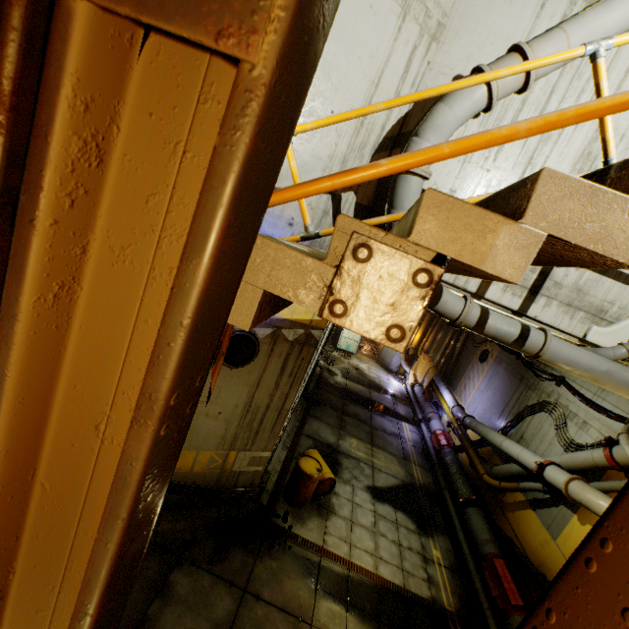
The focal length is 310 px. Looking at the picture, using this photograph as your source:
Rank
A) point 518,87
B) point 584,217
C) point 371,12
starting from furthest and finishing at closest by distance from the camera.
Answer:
point 371,12, point 518,87, point 584,217

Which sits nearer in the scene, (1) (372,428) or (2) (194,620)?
(2) (194,620)

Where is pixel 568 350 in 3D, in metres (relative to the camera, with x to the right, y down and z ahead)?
(4.46, 0.63, 5.52)

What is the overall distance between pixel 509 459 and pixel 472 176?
10.9 meters

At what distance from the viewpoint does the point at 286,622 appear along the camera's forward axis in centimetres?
622

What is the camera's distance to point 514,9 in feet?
17.2

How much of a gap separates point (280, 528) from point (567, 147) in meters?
10.2

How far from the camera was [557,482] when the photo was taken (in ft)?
26.3

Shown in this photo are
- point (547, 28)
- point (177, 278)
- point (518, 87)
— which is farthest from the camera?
point (547, 28)

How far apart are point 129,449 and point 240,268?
57 centimetres

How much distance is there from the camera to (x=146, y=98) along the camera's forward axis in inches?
32.9

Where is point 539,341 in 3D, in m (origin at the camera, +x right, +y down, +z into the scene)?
(3.96, 0.48, 5.54)

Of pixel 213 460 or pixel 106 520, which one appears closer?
pixel 106 520

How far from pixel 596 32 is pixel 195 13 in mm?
6173

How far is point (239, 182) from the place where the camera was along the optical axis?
2.27 feet

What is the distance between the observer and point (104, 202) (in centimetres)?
91

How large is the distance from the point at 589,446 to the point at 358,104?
1075 cm

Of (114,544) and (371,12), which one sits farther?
(371,12)

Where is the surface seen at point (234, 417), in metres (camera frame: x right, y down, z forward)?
(-1.71, 2.20, 6.72)

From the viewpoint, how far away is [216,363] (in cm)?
509

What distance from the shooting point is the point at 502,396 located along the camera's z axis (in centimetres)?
1386

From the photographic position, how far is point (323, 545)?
811 cm

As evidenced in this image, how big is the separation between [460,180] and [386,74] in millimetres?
2226
